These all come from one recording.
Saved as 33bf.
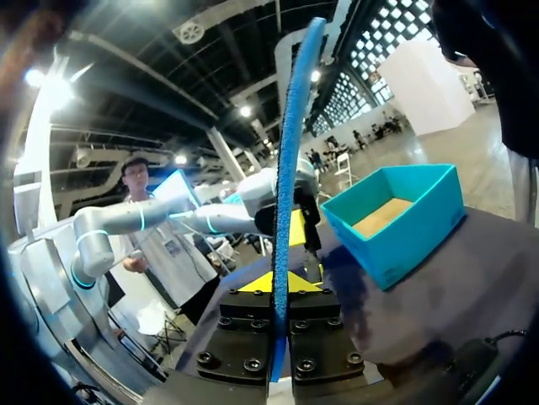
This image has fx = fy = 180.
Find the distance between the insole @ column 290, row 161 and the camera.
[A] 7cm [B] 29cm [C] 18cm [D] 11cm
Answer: A
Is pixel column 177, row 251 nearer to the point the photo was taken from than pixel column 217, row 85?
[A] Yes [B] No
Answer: A
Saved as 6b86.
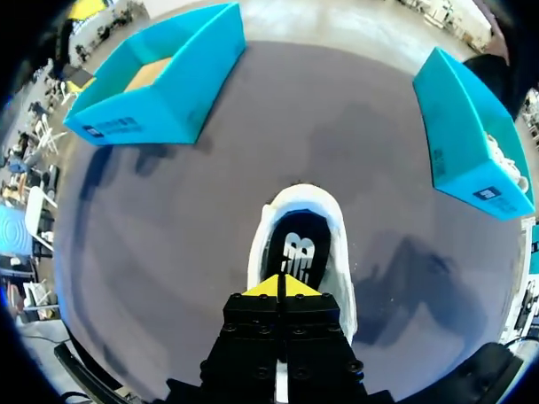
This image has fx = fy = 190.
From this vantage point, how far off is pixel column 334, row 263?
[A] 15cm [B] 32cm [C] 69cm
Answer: A
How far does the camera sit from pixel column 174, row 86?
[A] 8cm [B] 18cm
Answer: B
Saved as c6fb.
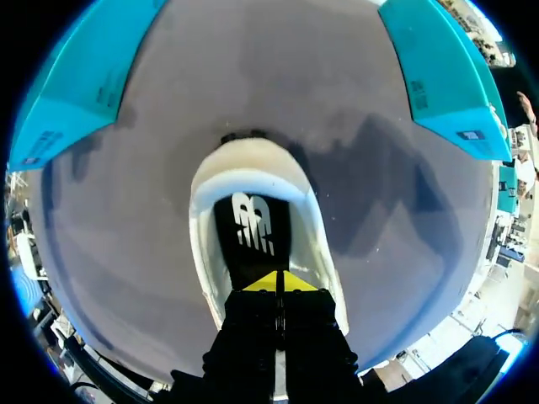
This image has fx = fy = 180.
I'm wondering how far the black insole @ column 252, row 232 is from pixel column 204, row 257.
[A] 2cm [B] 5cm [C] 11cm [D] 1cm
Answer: B
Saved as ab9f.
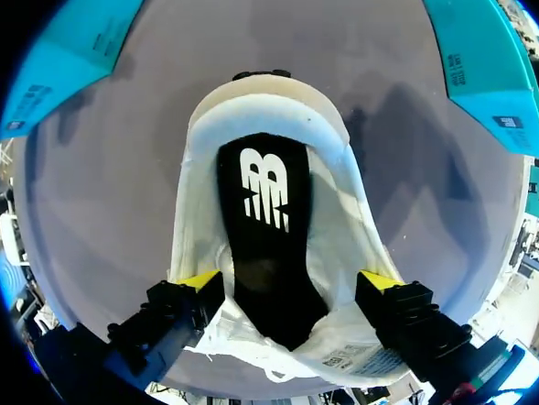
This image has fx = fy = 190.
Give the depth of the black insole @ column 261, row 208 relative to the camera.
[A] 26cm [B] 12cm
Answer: B
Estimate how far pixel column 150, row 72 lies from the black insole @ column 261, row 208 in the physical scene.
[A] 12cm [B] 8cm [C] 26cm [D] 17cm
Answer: D
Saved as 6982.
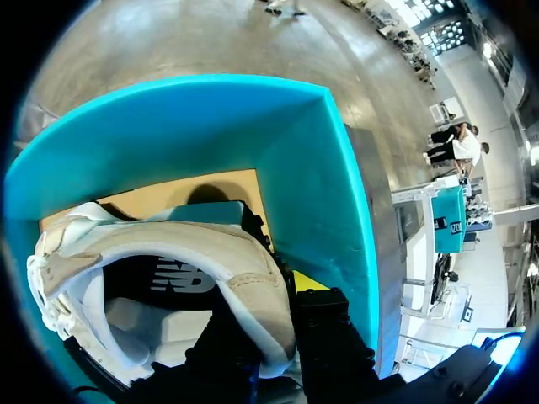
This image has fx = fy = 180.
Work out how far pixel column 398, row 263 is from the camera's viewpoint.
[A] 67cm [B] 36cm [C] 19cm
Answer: B
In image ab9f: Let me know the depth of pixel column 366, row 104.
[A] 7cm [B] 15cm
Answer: B
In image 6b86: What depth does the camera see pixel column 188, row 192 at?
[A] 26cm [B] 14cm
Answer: A
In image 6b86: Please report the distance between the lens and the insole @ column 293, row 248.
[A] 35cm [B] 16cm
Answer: B
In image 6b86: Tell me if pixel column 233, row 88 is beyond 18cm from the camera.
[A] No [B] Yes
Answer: B
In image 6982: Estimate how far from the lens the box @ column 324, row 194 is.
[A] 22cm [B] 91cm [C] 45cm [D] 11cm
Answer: D
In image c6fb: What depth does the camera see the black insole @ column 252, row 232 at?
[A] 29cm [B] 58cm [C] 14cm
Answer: C
